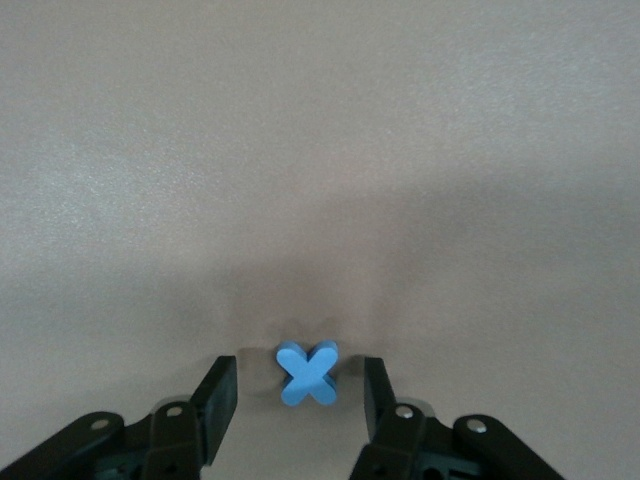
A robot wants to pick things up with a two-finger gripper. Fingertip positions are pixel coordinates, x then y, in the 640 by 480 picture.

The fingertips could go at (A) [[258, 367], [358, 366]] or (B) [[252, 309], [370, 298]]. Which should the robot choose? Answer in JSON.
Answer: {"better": "A", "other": "misses"}

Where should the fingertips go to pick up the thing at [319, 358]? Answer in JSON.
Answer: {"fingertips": [[254, 369], [363, 369]]}

